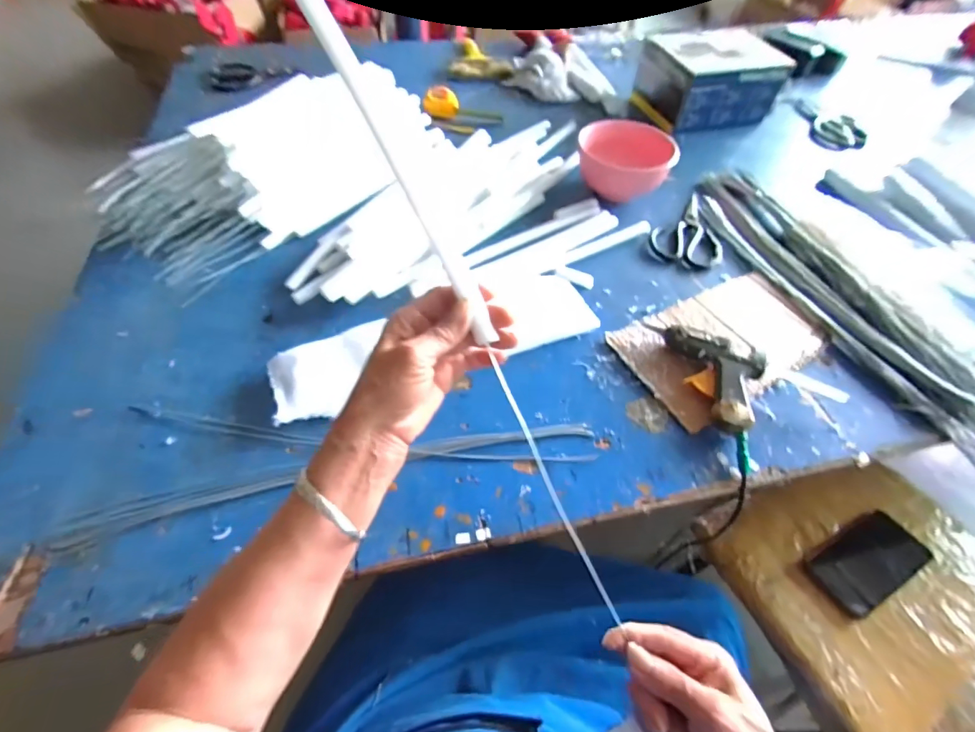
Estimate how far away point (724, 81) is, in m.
0.807
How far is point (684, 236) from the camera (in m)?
0.670
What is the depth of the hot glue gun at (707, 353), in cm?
50.0
